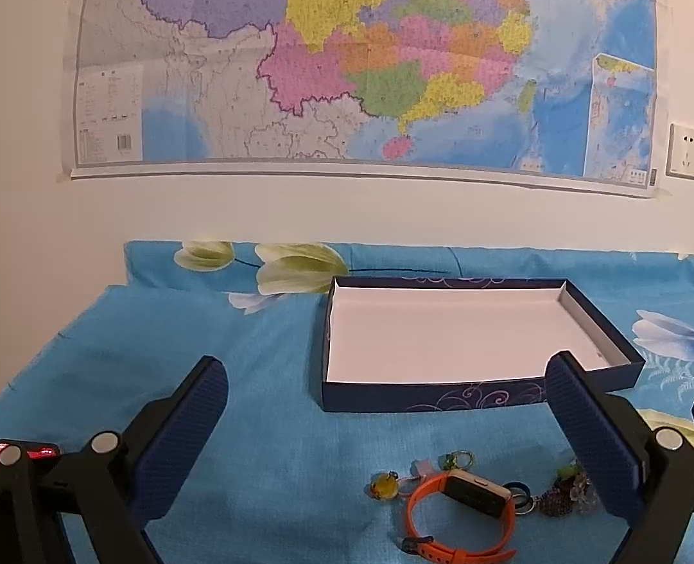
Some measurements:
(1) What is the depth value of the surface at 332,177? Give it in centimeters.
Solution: Estimated at 49.7 cm.
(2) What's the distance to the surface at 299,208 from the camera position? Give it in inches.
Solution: Around 20.2 in.
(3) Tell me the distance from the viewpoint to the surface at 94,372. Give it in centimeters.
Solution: It's roughly 31.0 cm from the lens.
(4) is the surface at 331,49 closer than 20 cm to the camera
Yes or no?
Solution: No
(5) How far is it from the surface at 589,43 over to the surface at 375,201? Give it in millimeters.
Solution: Roughly 388 mm in a straight line.
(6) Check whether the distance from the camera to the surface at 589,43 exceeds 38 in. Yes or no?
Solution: No
